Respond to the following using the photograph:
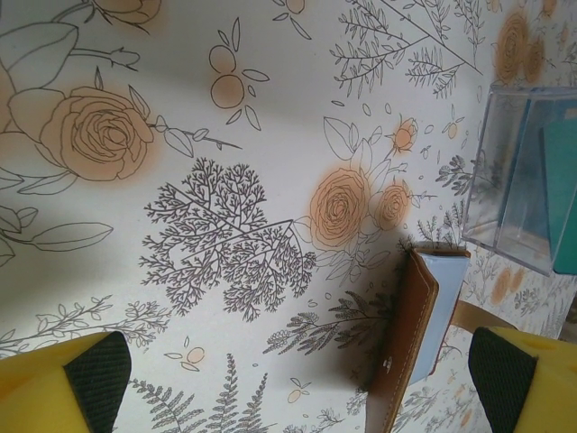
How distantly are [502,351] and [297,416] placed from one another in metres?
0.147

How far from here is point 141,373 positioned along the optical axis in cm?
12.8

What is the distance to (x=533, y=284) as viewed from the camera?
1.339 ft

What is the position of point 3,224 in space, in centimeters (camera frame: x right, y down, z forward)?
(-7.6, 0.2, 9.2)

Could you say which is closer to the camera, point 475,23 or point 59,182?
point 59,182

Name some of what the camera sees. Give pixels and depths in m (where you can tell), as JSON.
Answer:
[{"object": "teal card", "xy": [563, 199]}, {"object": "card holder", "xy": [410, 343], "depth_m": 0.162}]

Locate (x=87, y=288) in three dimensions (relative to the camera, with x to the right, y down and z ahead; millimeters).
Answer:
(-64, 22, 109)

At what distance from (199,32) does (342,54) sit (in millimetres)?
63

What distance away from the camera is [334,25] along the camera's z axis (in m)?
0.139

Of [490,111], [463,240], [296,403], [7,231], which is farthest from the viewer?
[463,240]

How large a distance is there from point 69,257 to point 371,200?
0.136 metres

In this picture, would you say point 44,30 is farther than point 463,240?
No

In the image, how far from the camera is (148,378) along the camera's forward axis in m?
0.130

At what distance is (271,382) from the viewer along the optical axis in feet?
0.569

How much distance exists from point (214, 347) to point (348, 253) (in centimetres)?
8.0

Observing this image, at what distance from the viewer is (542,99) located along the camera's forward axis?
0.701 feet

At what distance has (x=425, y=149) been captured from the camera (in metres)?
0.201

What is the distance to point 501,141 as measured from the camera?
230mm
